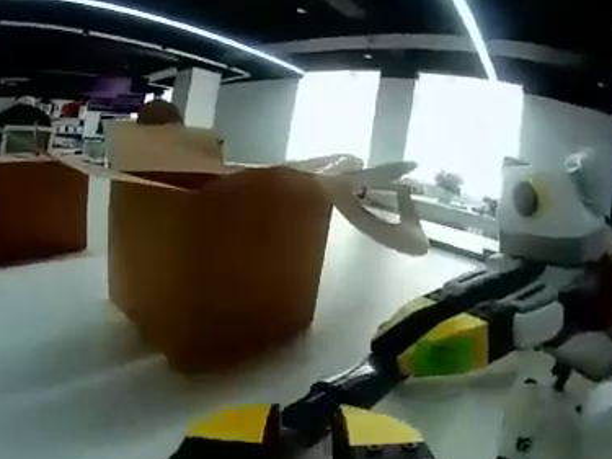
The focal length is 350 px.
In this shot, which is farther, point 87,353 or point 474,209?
point 474,209

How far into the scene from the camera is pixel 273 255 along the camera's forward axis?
16.8 centimetres

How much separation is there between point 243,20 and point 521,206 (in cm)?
465.9

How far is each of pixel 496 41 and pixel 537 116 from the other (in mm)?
1173

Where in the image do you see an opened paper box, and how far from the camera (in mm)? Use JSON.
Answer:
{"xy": [217, 252], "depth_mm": 142}

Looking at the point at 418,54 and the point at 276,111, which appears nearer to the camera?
the point at 418,54

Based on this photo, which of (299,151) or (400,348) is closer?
(400,348)

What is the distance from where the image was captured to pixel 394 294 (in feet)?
0.976

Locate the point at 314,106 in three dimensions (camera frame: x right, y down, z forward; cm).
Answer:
(13.4, -189.1, 510.0)

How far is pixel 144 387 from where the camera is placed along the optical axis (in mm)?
124

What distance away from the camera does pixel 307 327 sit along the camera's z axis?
211mm

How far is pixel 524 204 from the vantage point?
19.9 centimetres

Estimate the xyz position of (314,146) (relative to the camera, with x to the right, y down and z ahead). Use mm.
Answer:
(128, -1261, 5131)

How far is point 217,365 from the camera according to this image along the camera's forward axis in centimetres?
15.4

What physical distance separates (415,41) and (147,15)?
3291 mm

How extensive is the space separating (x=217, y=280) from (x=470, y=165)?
4.651 meters

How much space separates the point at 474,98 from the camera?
403.2cm

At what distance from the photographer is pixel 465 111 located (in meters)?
4.110
